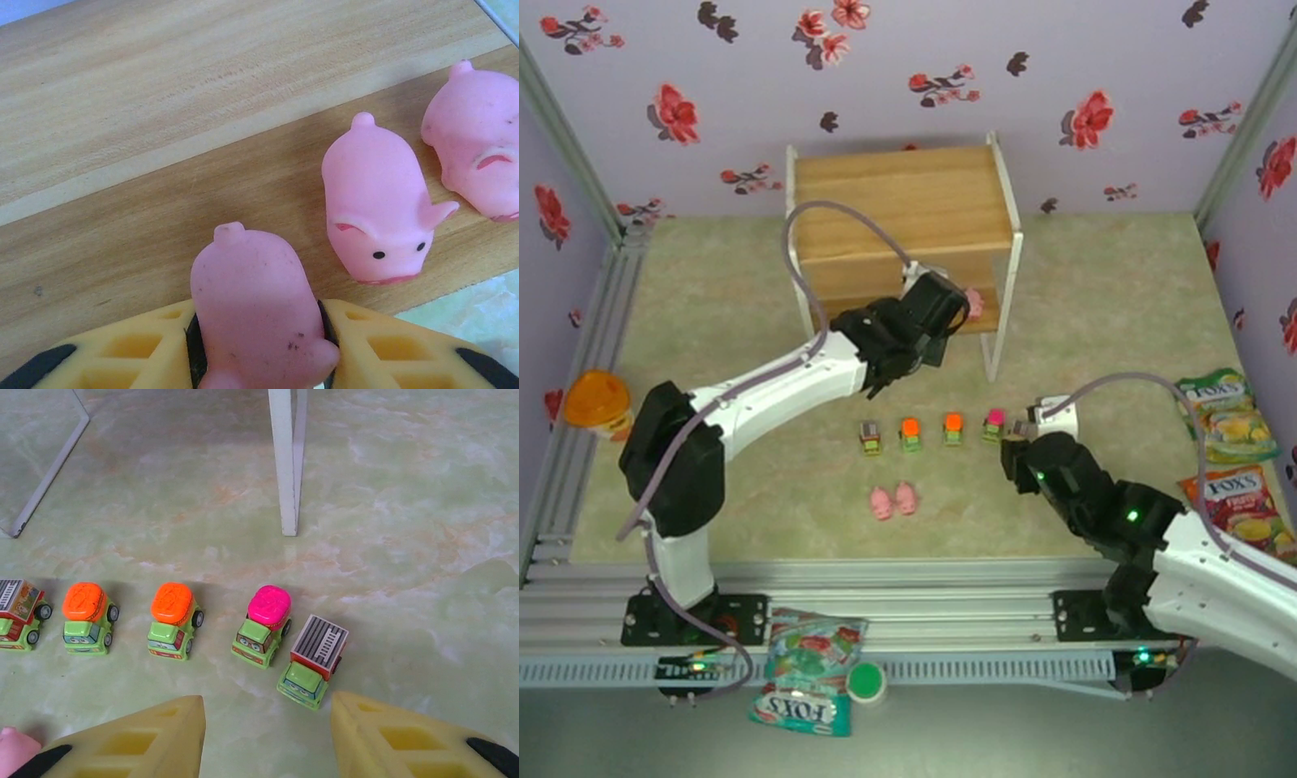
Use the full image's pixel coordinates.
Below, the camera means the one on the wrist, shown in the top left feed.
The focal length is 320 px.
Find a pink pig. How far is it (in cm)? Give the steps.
Position in the image: (253, 295)
Edges: (194, 305), (318, 305)
Size in the image = 318 − 194 = 124 px
Actual size ≈ 3.1 cm
Depth = focal length × actual size / size in the image = 320 × 3.1 / 124 = 8.0 cm
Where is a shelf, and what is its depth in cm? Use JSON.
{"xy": [163, 122], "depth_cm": 13.4}
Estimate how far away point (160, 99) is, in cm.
13.8
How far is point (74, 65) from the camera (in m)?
0.152
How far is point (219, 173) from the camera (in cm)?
12.2
